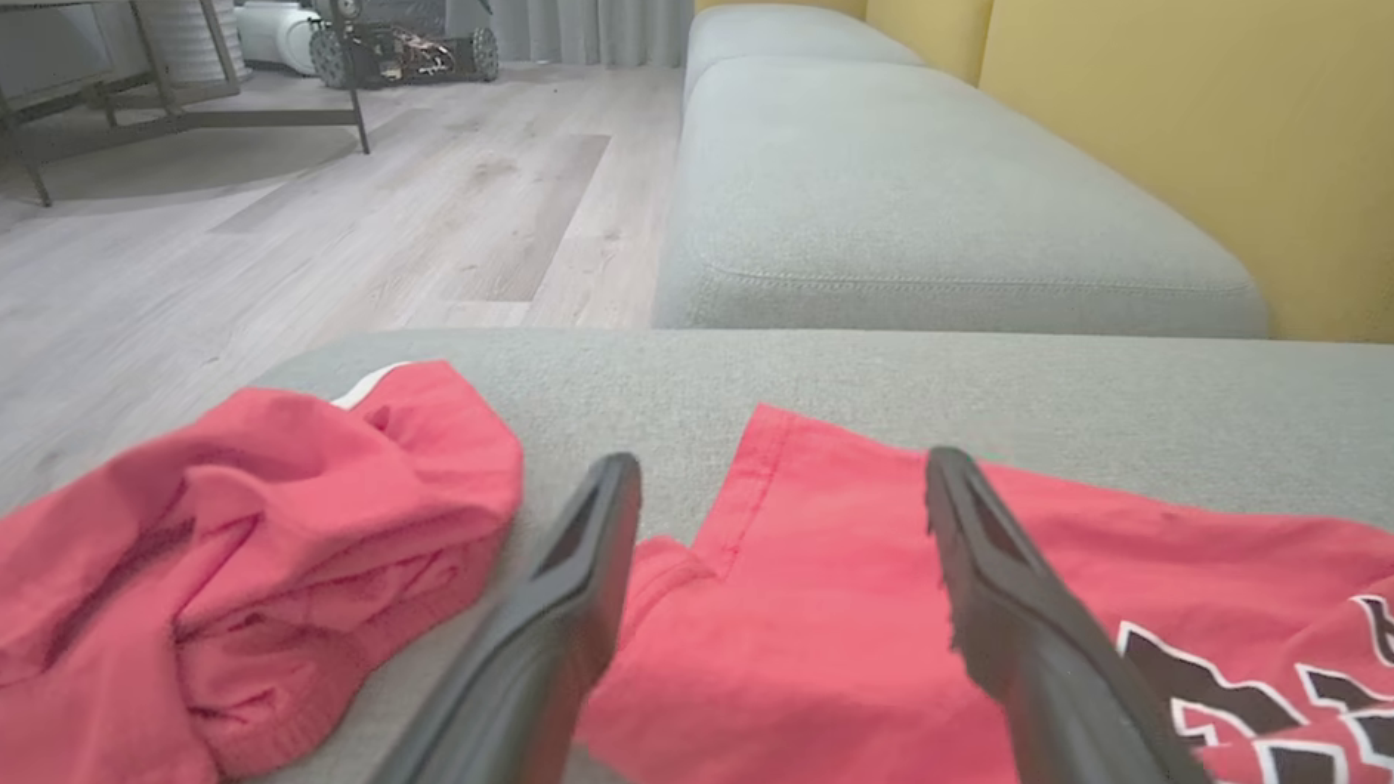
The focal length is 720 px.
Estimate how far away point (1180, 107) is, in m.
0.857
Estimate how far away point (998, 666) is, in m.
0.081
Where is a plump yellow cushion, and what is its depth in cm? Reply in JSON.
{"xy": [1391, 65], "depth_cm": 58.5}
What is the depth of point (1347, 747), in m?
0.162
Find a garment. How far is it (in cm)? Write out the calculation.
Pixel: (189, 598)
Edges: (72, 484), (229, 777)
Size in pixels = √((229 − 72)² + (777 − 484)²) = 332 px
Actual size ≈ 8.9 cm
Depth = focal length × actual size ÷ size in pixels = 720 × 8.9 ÷ 332 = 19.3 cm
